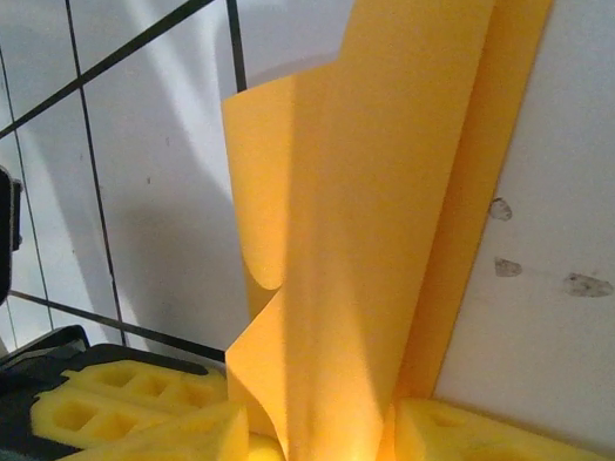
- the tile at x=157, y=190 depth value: 0.155 meters
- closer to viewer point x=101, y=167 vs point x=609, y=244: point x=609, y=244
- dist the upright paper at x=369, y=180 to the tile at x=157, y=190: 0.099 meters
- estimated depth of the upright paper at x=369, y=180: 0.076 meters
